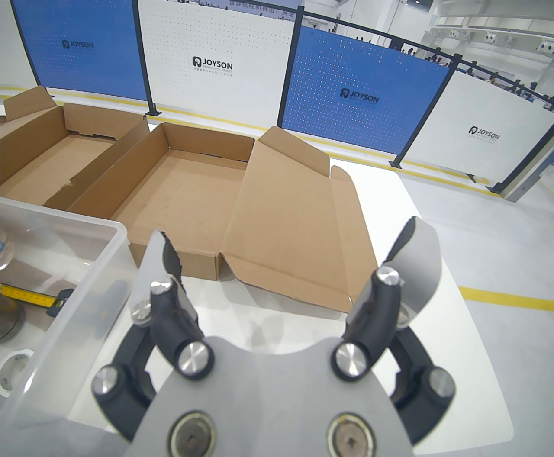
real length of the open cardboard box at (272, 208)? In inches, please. 19.0
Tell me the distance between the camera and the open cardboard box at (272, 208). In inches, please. 13.7
